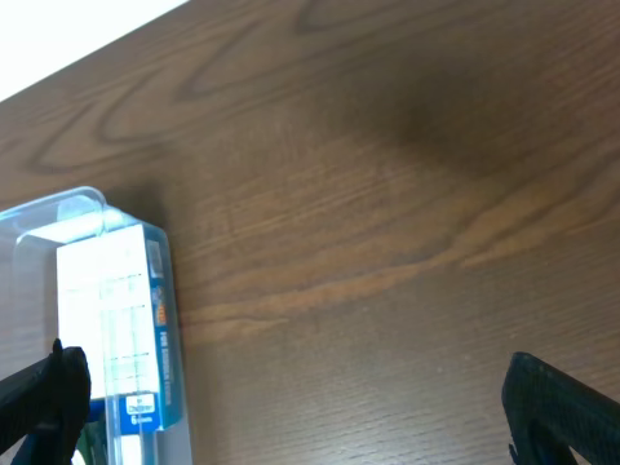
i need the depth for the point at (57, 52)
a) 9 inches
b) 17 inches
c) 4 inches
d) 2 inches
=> b) 17 inches
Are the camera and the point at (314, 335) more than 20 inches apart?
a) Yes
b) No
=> b) No
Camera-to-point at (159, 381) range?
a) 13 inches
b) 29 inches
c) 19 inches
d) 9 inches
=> a) 13 inches
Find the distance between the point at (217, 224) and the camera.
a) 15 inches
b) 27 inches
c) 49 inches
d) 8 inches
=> a) 15 inches
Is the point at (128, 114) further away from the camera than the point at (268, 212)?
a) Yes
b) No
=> a) Yes
